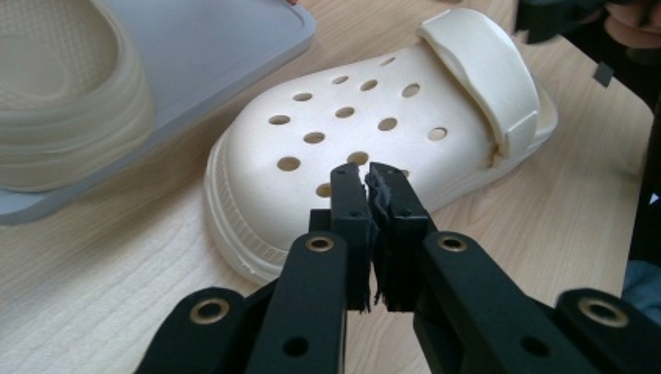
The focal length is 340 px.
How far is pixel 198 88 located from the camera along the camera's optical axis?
20.9 centimetres

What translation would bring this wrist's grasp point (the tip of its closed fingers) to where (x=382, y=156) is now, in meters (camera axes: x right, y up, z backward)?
(0.012, 0.015, -0.030)

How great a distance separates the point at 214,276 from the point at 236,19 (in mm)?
183

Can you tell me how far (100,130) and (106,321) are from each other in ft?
0.28

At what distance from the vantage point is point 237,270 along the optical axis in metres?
0.17

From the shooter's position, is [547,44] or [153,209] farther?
[547,44]

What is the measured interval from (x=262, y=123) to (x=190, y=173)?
0.07 meters

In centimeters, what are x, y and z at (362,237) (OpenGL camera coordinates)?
(0.7, -1.1, -7.5)

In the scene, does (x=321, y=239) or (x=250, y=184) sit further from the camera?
(x=250, y=184)

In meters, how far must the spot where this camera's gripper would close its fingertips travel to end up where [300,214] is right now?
0.03

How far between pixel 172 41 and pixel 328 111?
0.14 meters

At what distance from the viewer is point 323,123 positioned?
14.4 centimetres

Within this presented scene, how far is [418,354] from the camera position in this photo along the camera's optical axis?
0.612 feet

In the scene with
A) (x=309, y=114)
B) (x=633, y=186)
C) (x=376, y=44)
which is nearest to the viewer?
(x=309, y=114)

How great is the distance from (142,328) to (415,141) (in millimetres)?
149

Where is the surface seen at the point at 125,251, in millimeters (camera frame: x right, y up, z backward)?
(-100, -31, -164)

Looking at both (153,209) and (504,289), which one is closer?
(504,289)

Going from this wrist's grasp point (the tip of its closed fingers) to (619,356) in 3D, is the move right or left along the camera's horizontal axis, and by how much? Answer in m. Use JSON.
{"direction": "right", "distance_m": 0.031}

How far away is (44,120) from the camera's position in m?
0.12

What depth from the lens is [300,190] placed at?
0.405 ft

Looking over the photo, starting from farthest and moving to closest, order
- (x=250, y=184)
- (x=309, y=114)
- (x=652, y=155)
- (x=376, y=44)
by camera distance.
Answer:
(x=652, y=155) > (x=376, y=44) > (x=309, y=114) > (x=250, y=184)

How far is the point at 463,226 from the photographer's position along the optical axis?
238mm

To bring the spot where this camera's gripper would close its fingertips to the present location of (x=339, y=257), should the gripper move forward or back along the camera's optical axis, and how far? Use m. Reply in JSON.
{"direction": "back", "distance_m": 0.045}

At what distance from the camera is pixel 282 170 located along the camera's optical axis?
0.431 feet

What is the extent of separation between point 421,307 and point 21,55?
0.19 m

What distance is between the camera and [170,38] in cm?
22.0

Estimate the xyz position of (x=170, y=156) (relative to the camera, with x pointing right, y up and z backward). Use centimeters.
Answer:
(-9.1, 1.8, -19.3)
